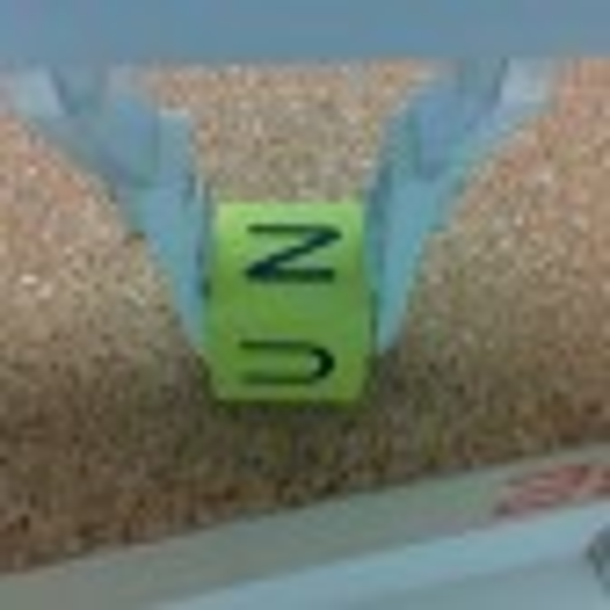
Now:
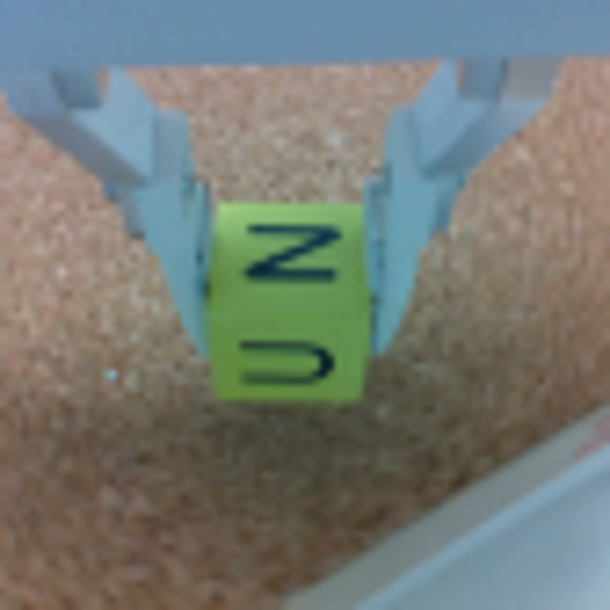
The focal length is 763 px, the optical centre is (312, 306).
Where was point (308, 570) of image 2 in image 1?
[136, 529]
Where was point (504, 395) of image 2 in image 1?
[421, 414]
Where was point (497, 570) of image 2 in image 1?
out of view
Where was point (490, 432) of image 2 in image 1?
[389, 447]
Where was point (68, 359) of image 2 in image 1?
[0, 255]
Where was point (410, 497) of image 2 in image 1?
[274, 488]
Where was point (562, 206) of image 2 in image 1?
[567, 242]
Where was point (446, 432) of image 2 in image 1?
[342, 433]
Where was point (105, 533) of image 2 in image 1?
out of view
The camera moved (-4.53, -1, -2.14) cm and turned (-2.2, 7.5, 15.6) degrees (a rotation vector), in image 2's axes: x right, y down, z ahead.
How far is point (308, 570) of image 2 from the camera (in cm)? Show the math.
Match in image 1: (136, 529)
Lens distortion: small
Corrected for the turn = (136, 529) rotated by (2.2, -7.5, -15.6) degrees = (96, 558)
Shift in x = 96 − 308 = -212 px
Pixels from centre = 96 − 312 = -216 px
Depth = (focal length × move right − pixels from centre × move ahead) / shift = (763 × (-4.53) − (-216) × (-2.14)) / (-212) = (-3456.39 − 462.24) / (-212) = -3918.63 / (-212) = 18.5 cm
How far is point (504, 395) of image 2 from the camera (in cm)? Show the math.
Match in image 1: (421, 414)
Lens distortion: small
Corrected for the turn = (421, 414) rotated by (2.2, -7.5, -15.6) degrees = (342, 364)
Shift in x = 342 − 504 = -162 px
Pixels from centre = 342 − 312 = 30 px
Depth = (focal length × move right − pixels from centre × move ahead) / shift = (763 × (-4.53) − 30 × (-2.14)) / (-162) = (-3456.39 − (-64.2)) / (-162) = -3392.19 / (-162) = 20.9 cm
